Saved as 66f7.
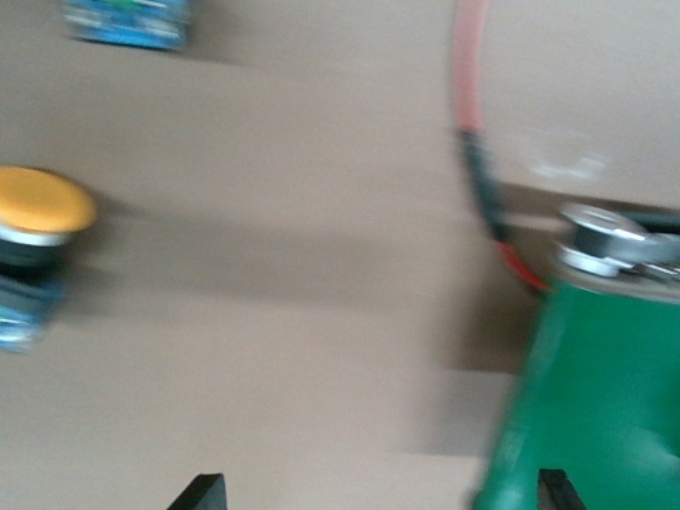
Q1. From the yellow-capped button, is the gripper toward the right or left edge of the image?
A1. right

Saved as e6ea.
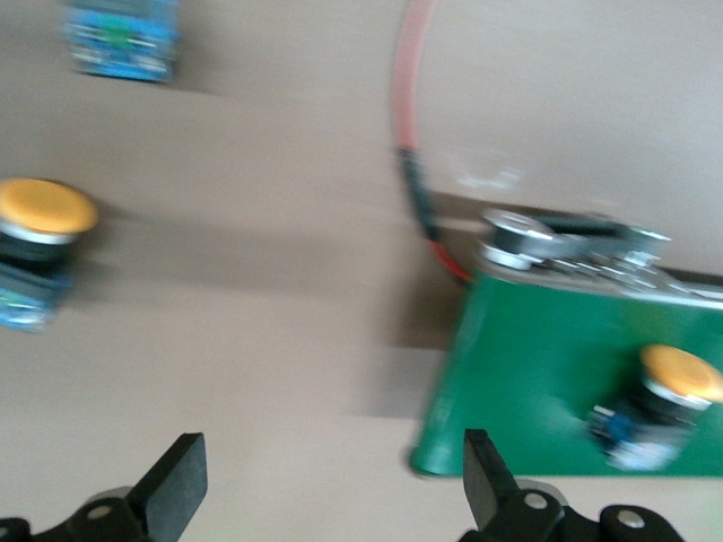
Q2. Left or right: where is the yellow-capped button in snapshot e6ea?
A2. left

